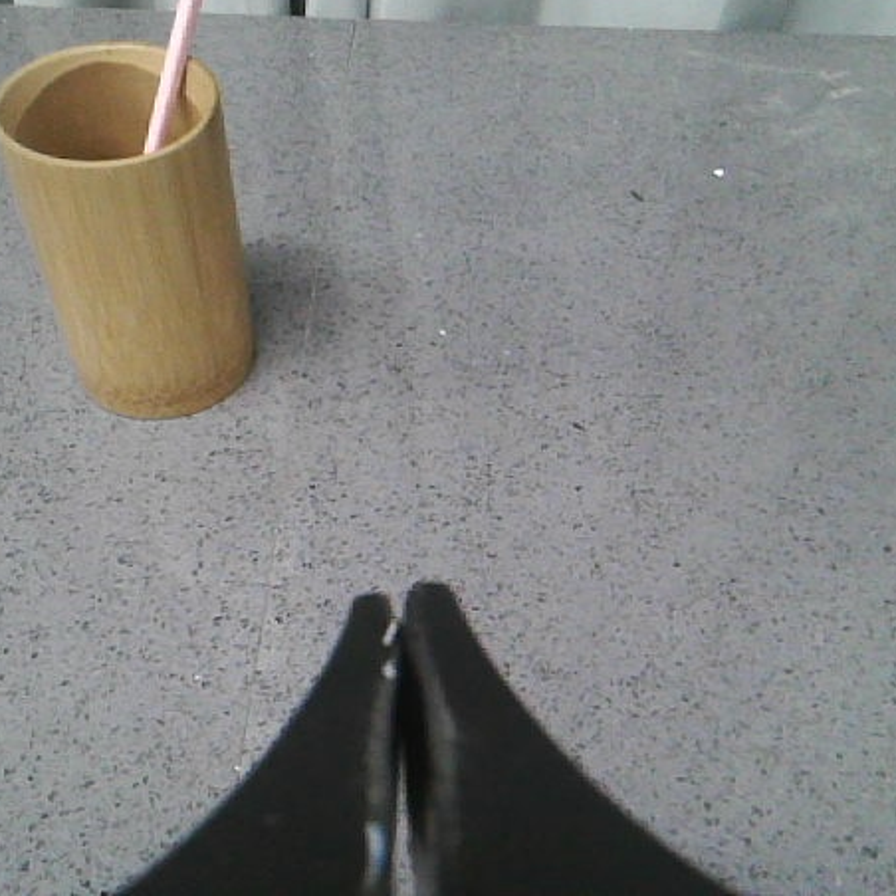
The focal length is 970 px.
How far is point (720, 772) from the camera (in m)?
0.32
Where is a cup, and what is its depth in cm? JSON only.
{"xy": [135, 232], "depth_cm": 33.5}
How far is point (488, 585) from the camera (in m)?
0.36
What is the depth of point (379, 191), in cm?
52.7
